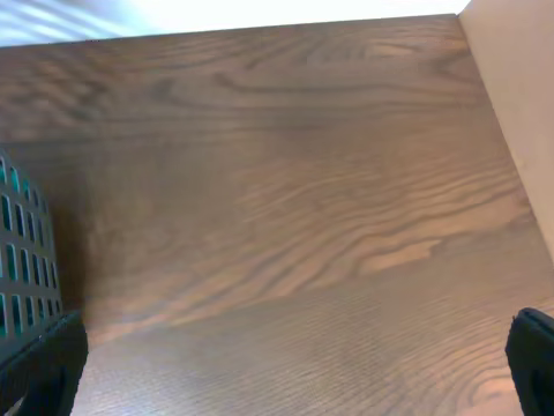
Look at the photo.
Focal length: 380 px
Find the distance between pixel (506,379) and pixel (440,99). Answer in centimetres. It's about 37.9 centimetres.
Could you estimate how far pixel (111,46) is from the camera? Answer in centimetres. Estimated at 47.6 centimetres.
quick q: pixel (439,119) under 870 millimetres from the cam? yes
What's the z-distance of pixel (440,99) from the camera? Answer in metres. 0.524 metres from the camera.
